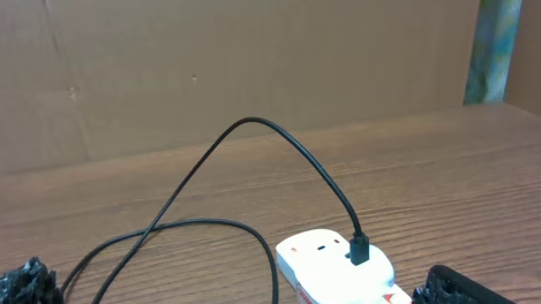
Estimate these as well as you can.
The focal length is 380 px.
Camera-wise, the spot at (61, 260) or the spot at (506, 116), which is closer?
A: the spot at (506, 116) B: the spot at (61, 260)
B: the spot at (61, 260)
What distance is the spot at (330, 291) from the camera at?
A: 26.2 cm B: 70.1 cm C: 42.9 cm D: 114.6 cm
A: 26.2 cm
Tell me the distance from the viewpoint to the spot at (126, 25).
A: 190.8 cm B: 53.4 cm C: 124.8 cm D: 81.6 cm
B: 53.4 cm
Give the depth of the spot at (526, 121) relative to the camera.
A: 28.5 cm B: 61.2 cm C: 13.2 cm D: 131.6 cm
B: 61.2 cm
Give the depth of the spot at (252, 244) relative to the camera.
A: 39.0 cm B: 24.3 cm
A: 39.0 cm
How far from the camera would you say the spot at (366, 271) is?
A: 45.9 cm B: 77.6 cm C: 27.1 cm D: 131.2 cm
C: 27.1 cm
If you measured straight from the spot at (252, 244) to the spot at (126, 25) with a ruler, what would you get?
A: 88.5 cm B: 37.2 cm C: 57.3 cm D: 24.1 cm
B: 37.2 cm
